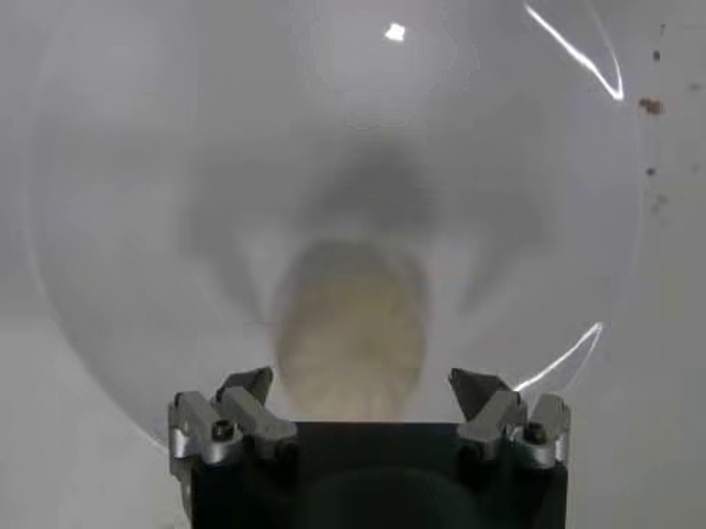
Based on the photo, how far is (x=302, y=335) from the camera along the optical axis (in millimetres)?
260

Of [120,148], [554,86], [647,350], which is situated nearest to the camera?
[120,148]

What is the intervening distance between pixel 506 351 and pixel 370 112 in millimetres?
158

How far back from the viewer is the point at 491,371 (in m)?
0.278

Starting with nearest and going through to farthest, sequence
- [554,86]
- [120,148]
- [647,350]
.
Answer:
[120,148]
[554,86]
[647,350]

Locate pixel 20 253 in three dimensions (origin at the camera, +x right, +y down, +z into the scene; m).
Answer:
(-0.175, -0.006, 0.241)

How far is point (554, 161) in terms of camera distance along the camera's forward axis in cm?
26.9

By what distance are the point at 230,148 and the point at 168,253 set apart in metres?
0.065

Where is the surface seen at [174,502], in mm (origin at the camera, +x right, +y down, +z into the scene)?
(-100, 133, 258)

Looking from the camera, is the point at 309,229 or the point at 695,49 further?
the point at 695,49

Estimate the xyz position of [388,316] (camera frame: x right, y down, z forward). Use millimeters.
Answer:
(20, 30, 266)

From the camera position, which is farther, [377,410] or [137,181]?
[377,410]

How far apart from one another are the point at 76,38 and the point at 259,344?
0.175 meters

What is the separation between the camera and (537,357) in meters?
0.281

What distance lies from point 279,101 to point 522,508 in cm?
21.3

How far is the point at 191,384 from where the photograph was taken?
0.251 meters

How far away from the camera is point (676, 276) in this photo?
11.57 inches

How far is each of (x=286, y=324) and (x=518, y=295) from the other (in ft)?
0.443

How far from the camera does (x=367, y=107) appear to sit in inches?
10.09

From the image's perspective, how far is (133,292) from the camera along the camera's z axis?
0.797 feet

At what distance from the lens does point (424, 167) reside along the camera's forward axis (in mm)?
264

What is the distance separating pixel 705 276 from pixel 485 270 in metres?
0.144
